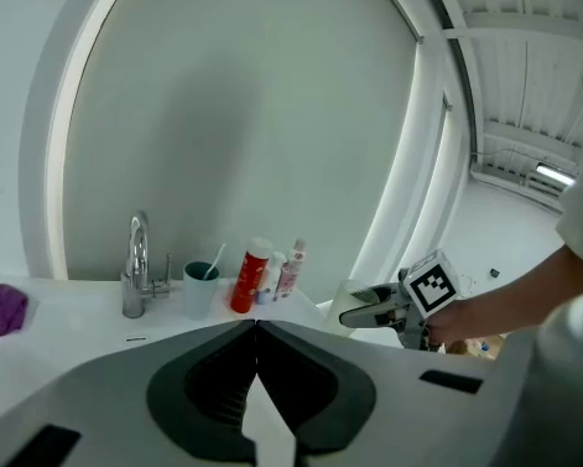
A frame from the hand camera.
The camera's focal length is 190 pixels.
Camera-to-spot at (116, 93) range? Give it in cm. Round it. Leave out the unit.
26
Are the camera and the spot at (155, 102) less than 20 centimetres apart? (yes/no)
no
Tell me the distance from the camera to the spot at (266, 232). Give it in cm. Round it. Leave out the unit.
70
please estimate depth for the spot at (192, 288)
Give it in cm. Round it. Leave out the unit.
37
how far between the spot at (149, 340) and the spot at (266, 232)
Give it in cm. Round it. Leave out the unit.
51
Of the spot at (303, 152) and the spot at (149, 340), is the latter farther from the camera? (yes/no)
no
